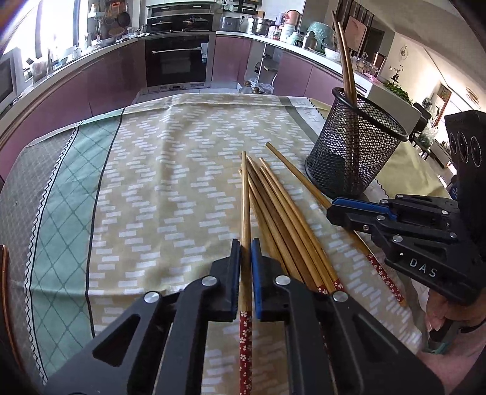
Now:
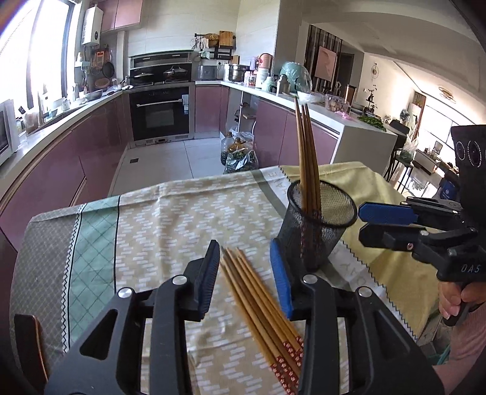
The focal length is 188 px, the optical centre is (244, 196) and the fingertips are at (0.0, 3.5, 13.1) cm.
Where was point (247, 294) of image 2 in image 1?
[273, 213]
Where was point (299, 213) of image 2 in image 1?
[347, 106]
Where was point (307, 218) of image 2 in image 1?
[355, 111]
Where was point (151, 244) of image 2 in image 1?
[152, 148]
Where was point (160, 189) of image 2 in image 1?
[173, 99]
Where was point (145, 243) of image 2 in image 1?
[145, 147]
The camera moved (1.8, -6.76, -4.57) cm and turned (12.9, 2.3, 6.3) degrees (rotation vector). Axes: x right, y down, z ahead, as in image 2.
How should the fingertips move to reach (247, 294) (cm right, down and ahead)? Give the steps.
In image 1: (273, 213)
Lens distortion: too large to triangulate
Depth by eye ≈ 19.8 cm
Right of the camera ≈ 0.3 cm
Down from the camera ≈ 11.4 cm
From the fingertips = (right, down, depth) − fingertips = (0.3, 11.4, 19.8) − (0.0, 3.5, 13.1) = (0.3, 7.9, 6.7) cm
Between the fingers? no
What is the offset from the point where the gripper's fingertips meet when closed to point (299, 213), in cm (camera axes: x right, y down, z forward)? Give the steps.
In image 1: (347, 106)
Lens distortion: too large to triangulate
Depth by eye ≈ 18.3 cm
Right of the camera ≈ 5.6 cm
Down from the camera ≈ 1.6 cm
From the fingertips = (right, down, depth) − fingertips = (5.6, 1.6, 18.3) − (0.0, 3.5, 13.1) = (5.6, -1.9, 5.2) cm
Between the fingers? no
